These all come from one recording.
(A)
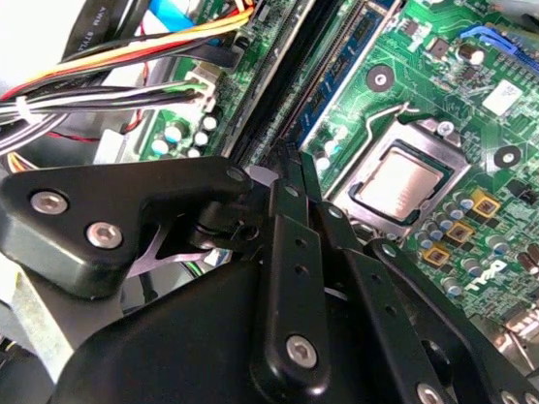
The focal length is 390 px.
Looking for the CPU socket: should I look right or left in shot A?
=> right
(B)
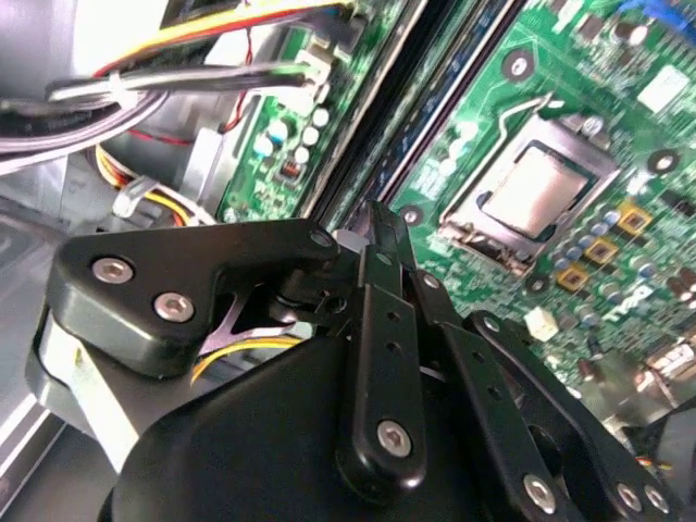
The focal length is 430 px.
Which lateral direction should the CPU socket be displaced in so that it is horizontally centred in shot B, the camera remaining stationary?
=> left
